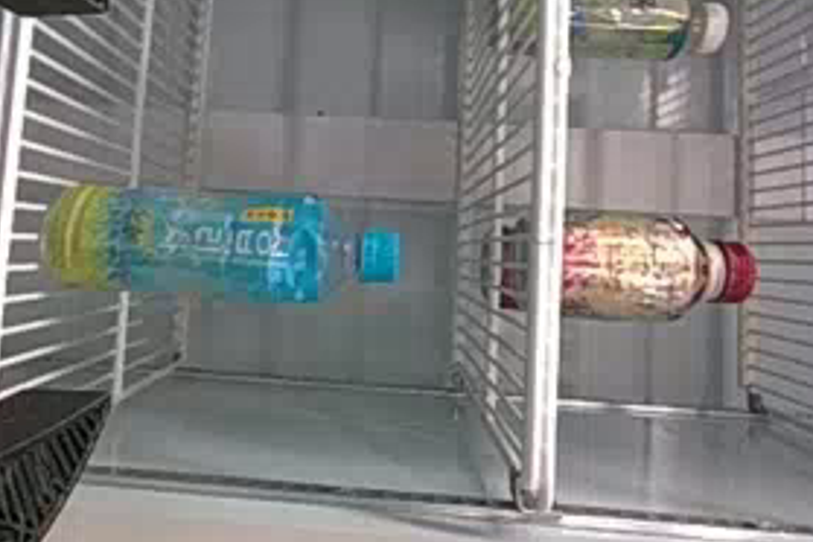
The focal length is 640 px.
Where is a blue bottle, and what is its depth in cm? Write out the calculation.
Position in the image: (257, 249)
Opposite edges: (44, 239), (399, 252)
Size in the image = √((399 - 44)² + (252 - 239)²) = 355 px
Physical size ≈ 20.9 cm
Depth = focal length · physical size / size in the image = 640 · 20.9 / 355 = 37.7 cm
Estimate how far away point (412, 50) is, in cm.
68.5
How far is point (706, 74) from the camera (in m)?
0.667
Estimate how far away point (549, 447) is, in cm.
31.7
